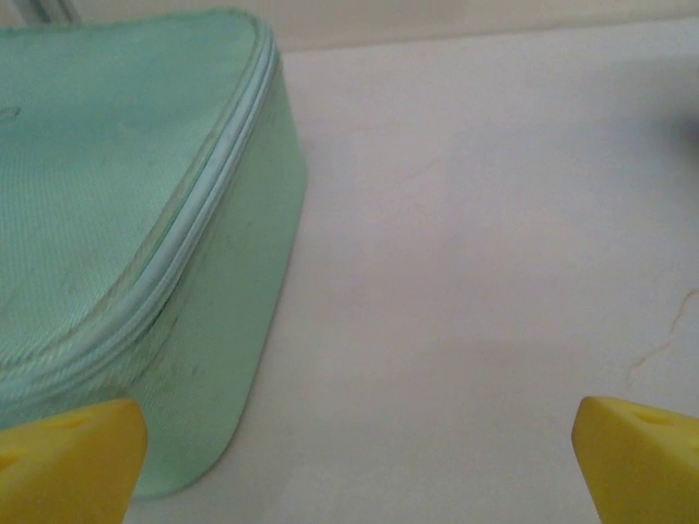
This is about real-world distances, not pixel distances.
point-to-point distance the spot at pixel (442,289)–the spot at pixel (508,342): 0.039 meters
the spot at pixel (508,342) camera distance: 0.189 meters
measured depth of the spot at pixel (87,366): 0.104 meters
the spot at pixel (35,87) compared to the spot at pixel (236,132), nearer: The spot at pixel (236,132)
